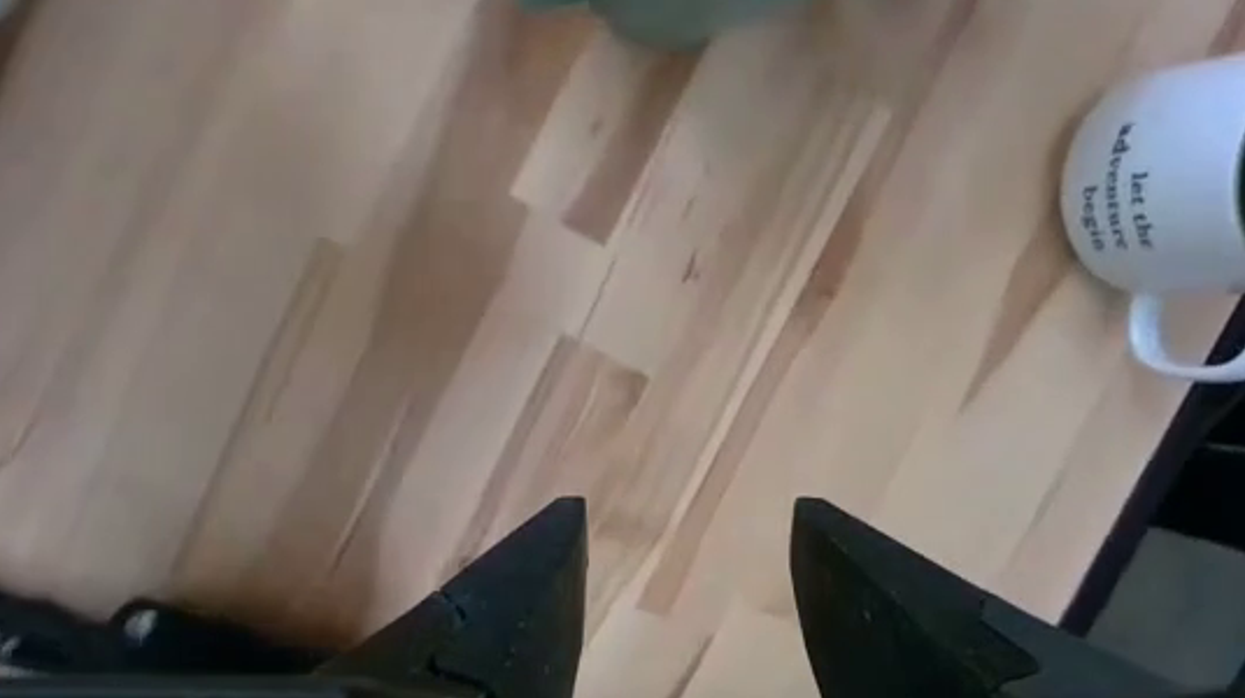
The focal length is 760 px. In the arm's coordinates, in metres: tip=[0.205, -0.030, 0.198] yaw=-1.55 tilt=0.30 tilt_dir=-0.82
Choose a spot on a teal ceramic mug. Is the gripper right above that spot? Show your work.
Teal ceramic mug: at (669, 12)
Spot straight below the gripper: (541, 376)
Offset right in the picture ≈ 0.040 m
Offset up in the picture ≈ 0.127 m
Picture right, in the arm's axes = (cos(yaw), sin(yaw)) = (cos(-1.55), sin(-1.55)) = (0.021, -1.000)
Picture up, in the arm's axes = (-sin(yaw), cos(yaw)) = (1.000, 0.021)
Move = offset right * picture right + offset up * picture up = 0.040 * (0.021, -1.000) + 0.127 * (1.000, 0.021) = (0.128, -0.037) m
Target = tip + move = (0.205, -0.030) + (0.128, -0.037) = (0.333, -0.067) m
Length of the move = sqrt(0.128^2 + (-0.037)^2) = 0.133 m
Lined up (within 0.02 m)? 0.133 >= 0.02, so no
